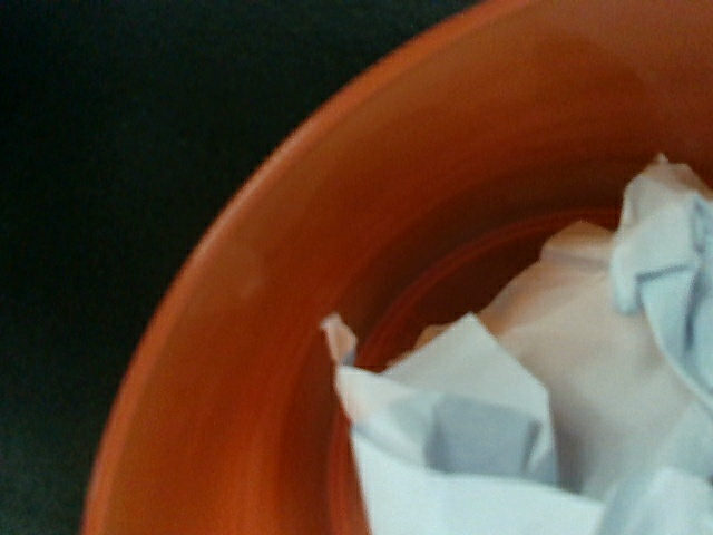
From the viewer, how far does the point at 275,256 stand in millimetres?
70

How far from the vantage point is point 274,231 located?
66mm

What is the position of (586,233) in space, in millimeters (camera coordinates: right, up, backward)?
(30, 5, -89)

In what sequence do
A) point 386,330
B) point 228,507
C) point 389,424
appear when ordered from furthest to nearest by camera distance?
1. point 386,330
2. point 228,507
3. point 389,424

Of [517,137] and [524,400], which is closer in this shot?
[524,400]

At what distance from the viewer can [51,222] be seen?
10.5cm

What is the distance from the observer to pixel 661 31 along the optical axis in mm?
68

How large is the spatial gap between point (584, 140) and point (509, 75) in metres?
0.02

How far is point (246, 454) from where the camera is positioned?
0.09m

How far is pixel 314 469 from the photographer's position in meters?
0.10

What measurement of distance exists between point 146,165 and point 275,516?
55 millimetres

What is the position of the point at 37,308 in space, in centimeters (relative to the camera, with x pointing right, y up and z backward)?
(-4.9, -0.6, -10.5)

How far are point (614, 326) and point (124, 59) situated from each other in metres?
0.08

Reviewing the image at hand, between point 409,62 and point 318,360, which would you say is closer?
point 409,62

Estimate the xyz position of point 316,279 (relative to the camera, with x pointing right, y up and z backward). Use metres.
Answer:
(-0.005, -0.001, -0.083)

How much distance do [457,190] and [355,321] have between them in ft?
0.08

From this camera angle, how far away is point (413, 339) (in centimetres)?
10.3

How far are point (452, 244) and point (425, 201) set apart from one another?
0.01 meters

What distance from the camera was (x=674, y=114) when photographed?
8.2 centimetres

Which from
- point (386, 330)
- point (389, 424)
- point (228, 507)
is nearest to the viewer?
point (389, 424)

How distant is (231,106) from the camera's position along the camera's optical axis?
10.4cm

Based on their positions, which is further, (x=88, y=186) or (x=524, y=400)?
(x=88, y=186)
